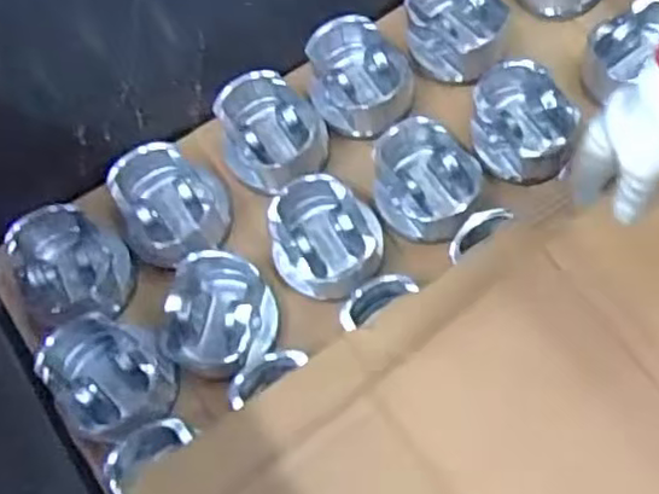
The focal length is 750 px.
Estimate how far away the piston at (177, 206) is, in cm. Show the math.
Opposite edges: (143, 145), (193, 252)
Real size ≈ 10.0 cm
Apparent size = sqrt((193 - 143)^2 + (252 - 145)^2) = 118 px
Depth = focal length * real size / apparent size = 750 * 10.0 / 118 = 63.6 cm
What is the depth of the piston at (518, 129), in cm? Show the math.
Opposite edges: (525, 58), (525, 184)
Real size ≈ 11.0 cm
Apparent size = 184 - 58 = 126 px
Depth = focal length * real size / apparent size = 750 * 11.0 / 126 = 65.5 cm
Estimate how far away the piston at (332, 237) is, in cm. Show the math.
Opposite edges: (325, 173), (325, 301)
Real size ≈ 10.8 cm
Apparent size = 301 - 173 = 128 px
Depth = focal length * real size / apparent size = 750 * 10.8 / 128 = 63.3 cm
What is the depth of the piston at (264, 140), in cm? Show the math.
Opposite edges: (242, 74), (296, 178)
Real size ≈ 10.3 cm
Apparent size = sqrt((296 - 242)^2 + (178 - 74)^2) = 117 px
Depth = focal length * real size / apparent size = 750 * 10.3 / 117 = 66.0 cm
